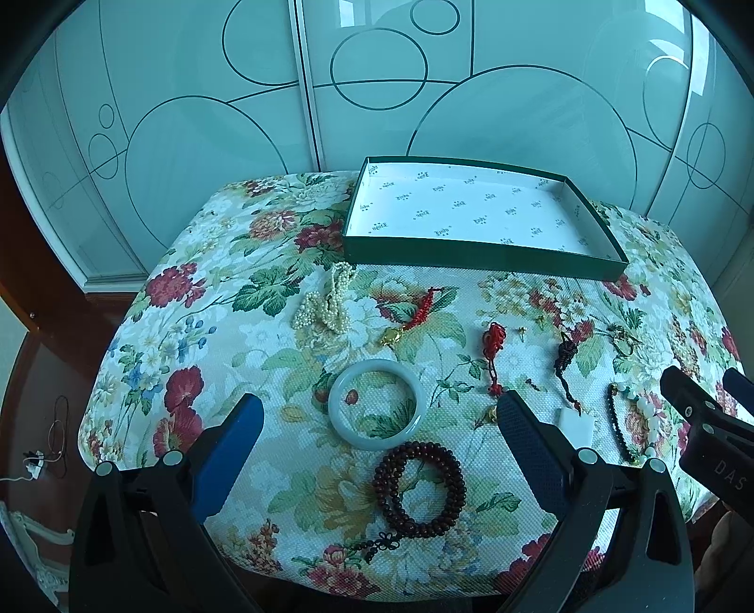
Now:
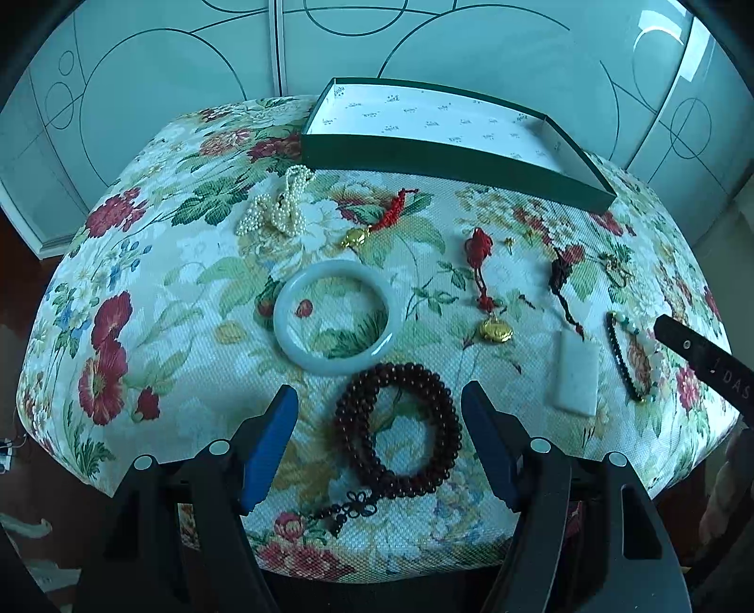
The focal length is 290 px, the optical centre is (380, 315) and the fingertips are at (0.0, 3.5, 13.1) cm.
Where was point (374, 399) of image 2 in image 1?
[402, 468]
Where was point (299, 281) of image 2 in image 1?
[347, 375]
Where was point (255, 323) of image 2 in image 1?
[313, 407]
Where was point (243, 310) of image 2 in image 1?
[303, 396]
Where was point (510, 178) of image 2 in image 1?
[528, 263]
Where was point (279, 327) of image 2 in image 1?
[332, 412]
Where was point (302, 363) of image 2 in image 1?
[350, 440]
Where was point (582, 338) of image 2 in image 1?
[579, 413]
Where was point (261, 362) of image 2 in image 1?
[318, 438]
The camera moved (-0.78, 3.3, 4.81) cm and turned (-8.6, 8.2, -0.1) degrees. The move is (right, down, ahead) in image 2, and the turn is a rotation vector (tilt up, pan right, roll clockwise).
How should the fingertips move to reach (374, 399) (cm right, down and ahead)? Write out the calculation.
Match in image 1: (402, 468)
Lens distortion: too large to triangulate
Depth by eye ~ 13.5 cm
Right of the camera = (x - centre x) * depth / focal length = (374 - 380) * 13.5 / 290 = -0.3 cm
Down from the camera = (y - centre y) * depth / focal length = (399 - 315) * 13.5 / 290 = 3.9 cm
From the fingertips = (right, down, depth) - fingertips = (-0.3, 3.9, 13.5) - (0.0, 3.5, 13.1) = (-0.3, 0.4, 0.4) cm
Would the fingertips close on that exact spot? yes
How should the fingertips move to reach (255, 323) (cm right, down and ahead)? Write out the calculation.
Match in image 1: (313, 407)
Lens distortion: too large to triangulate
Depth by eye ~ 15.4 cm
Right of the camera ~ -7.1 cm
Down from the camera ~ 0.5 cm
From the fingertips = (right, down, depth) - fingertips = (-7.1, 0.5, 15.4) - (0.0, 3.5, 13.1) = (-7.1, -3.0, 2.3) cm
Would the fingertips close on that exact spot? no
